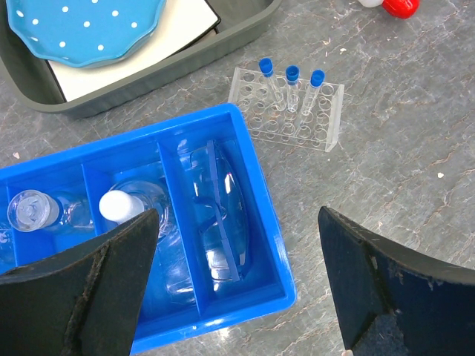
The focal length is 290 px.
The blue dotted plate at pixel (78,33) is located 34.2 centimeters from the end effector's fingertips.
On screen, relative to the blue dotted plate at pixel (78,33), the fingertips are lower.
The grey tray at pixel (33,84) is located 35.4 centimeters from the end effector's fingertips.
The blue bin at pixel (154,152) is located 20.8 centimeters from the end effector's fingertips.
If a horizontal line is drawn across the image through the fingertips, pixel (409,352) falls below it.
